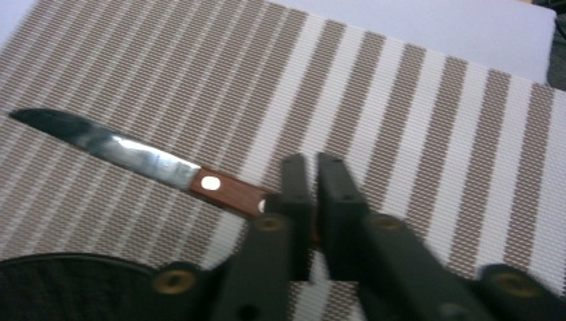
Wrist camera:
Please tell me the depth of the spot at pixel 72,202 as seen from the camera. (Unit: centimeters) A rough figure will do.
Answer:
14
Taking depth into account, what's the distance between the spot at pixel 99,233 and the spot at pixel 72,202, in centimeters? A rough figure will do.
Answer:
2
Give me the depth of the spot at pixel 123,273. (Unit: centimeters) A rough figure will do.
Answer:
11
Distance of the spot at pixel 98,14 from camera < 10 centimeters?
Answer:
No.
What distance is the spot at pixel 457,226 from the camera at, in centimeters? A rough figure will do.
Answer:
13
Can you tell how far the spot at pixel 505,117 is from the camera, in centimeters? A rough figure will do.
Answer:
15
